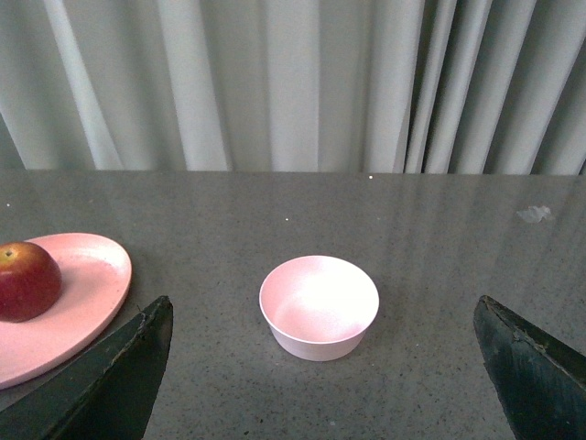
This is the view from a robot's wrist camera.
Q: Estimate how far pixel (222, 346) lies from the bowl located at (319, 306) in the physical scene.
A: ~11.8 centimetres
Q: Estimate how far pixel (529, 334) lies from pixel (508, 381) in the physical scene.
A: ~1.4 centimetres
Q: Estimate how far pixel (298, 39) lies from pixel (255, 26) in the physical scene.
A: ~7.6 centimetres
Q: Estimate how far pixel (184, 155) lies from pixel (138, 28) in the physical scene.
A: ~23.5 centimetres
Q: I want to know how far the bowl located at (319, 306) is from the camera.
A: ~42.3 centimetres
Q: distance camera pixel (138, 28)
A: ~61.7 centimetres
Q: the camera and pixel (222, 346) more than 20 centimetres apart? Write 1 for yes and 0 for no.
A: 1
